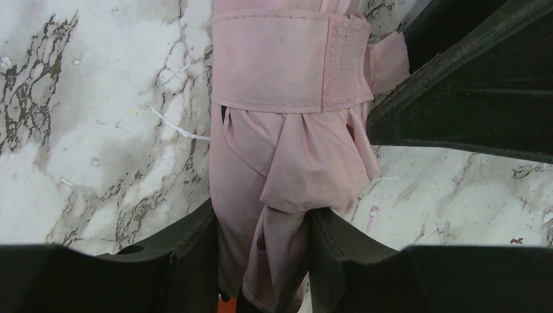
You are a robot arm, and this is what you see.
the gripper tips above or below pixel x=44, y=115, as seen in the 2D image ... below
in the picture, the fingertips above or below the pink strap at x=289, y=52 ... below
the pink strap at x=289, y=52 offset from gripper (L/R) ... right 1.0 cm
